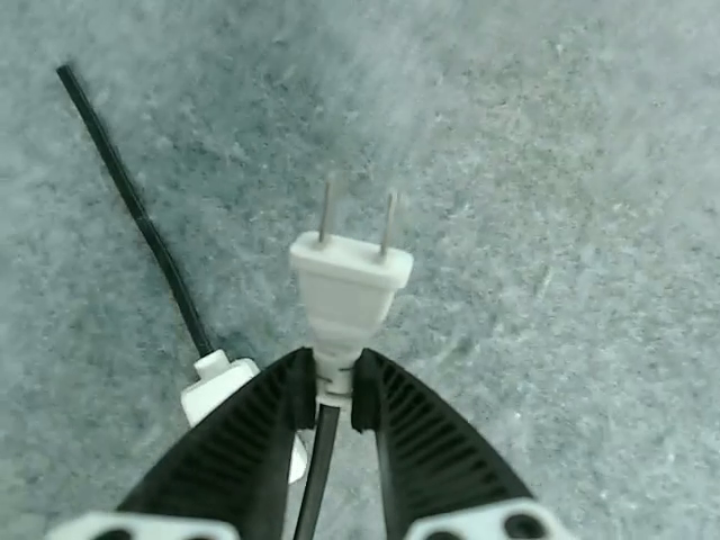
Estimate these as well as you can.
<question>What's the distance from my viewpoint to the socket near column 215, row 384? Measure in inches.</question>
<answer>Approx. 7.3 inches</answer>
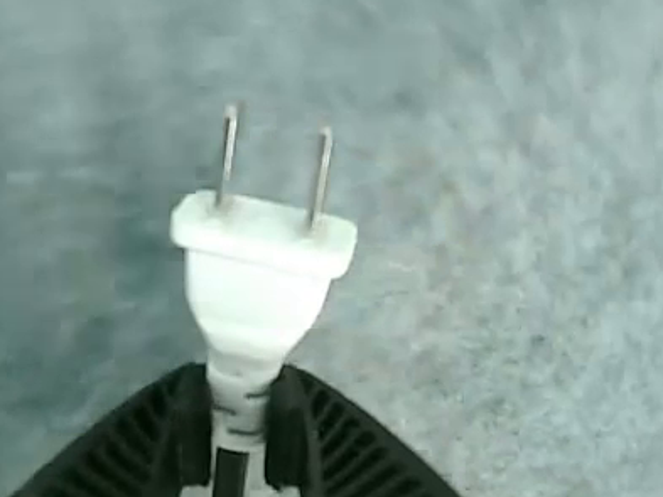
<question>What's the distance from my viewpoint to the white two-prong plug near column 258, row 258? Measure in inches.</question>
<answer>Approx. 4.3 inches</answer>
